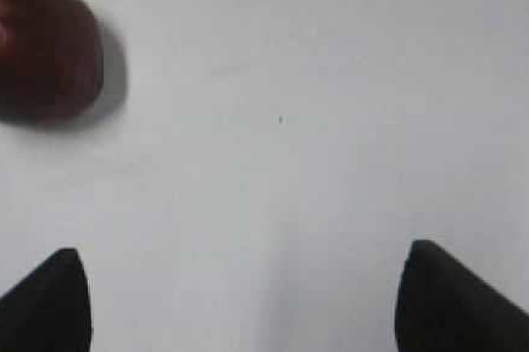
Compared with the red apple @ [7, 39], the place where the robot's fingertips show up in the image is lower.
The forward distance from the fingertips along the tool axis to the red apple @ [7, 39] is 147 mm.
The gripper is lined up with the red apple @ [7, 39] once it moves 94 mm to the left and 21 mm up.
